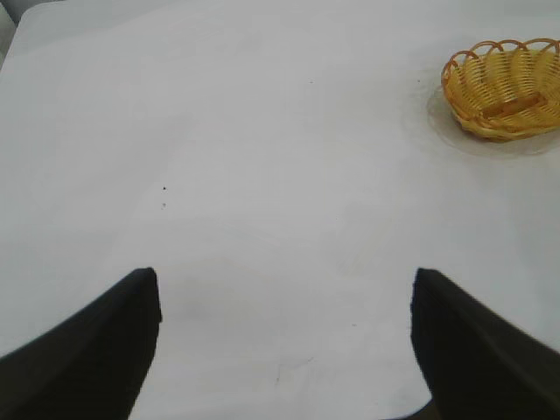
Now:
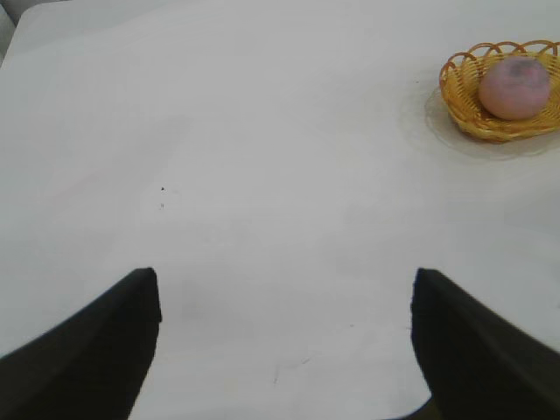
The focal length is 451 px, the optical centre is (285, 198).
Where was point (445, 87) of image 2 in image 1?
[448, 86]
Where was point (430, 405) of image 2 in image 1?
[430, 406]
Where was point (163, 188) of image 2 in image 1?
[164, 188]
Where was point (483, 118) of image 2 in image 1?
[485, 117]
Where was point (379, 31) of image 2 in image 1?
[380, 30]
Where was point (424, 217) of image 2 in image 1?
[426, 217]
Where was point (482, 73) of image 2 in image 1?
[484, 72]
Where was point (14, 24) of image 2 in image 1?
[15, 24]
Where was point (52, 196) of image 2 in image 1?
[53, 196]
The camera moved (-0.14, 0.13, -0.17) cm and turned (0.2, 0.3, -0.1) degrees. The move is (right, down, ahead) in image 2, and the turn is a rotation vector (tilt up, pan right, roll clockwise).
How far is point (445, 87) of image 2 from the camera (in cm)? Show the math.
Same point in image 1: (448, 86)
Lens distortion: small
Corrected for the turn = (448, 86) rotated by (-0.2, -0.3, 0.1) degrees = (445, 88)
Parallax in y = 88 - 87 = 1 px, too small to triangulate
Estimated depth ≈ 45.2 cm
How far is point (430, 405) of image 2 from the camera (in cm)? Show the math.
Same point in image 1: (430, 406)
Lens distortion: small
Corrected for the turn = (430, 406) rotated by (-0.2, -0.3, 0.1) degrees = (427, 408)
Parallax in x = 427 - 430 = -3 px, too small to triangulate
Estimated depth ≈ 31.6 cm
